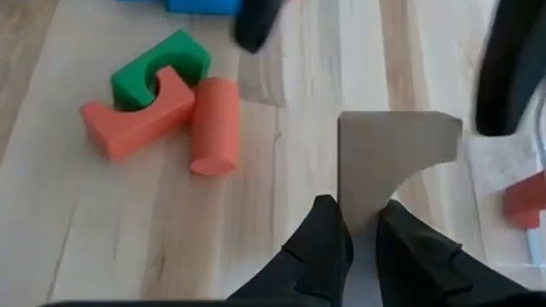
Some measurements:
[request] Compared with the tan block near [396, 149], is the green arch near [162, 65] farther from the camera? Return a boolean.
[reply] True
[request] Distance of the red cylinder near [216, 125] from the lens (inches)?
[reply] 10.6 inches, roughly.
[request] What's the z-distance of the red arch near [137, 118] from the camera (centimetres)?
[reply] That's 25.7 centimetres.
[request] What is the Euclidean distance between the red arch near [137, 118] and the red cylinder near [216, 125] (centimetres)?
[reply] 4.7 centimetres
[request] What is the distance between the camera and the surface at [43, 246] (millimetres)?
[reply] Looks like 244 millimetres.
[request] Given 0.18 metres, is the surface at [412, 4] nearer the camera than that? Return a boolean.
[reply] False
